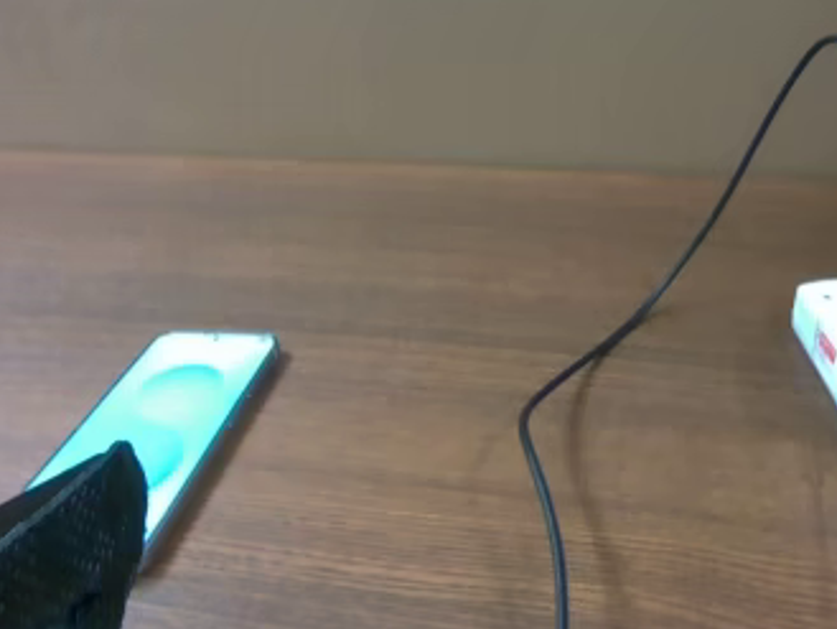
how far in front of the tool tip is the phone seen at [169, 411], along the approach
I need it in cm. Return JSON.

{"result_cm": 23.3}

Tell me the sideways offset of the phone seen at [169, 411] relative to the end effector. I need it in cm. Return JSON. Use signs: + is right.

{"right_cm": -17.5}

